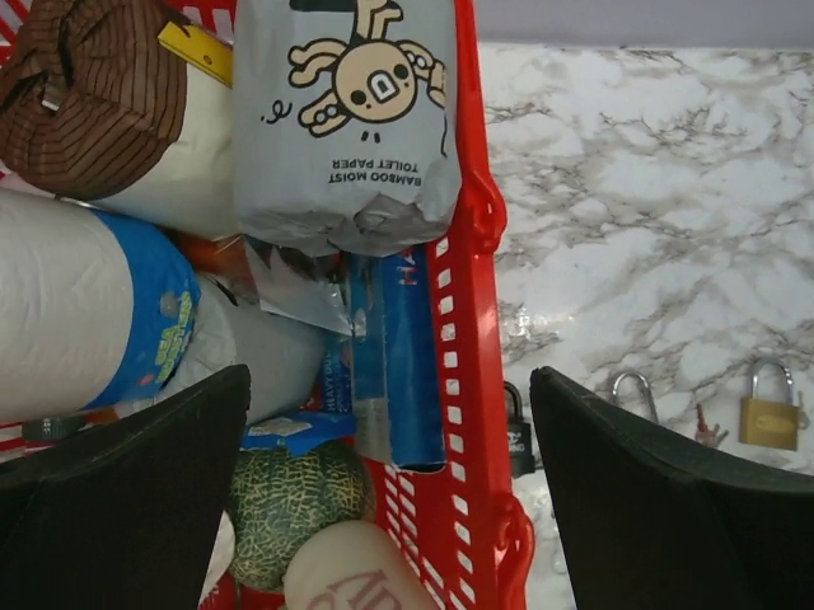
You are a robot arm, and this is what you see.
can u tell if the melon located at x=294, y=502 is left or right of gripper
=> left
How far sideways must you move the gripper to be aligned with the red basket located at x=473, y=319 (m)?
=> right 0.039 m
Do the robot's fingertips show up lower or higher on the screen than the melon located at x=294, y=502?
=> higher
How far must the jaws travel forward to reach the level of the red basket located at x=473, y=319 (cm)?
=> approx. 8.1 cm
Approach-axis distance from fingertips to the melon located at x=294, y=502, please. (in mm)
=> approx. 33 mm
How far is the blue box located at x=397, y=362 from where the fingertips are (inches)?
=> approx. 5.7 in
